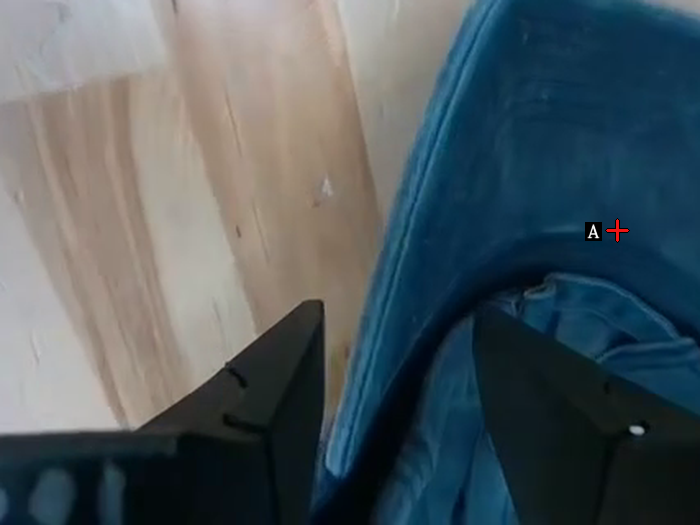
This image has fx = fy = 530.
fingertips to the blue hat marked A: 0.102 m
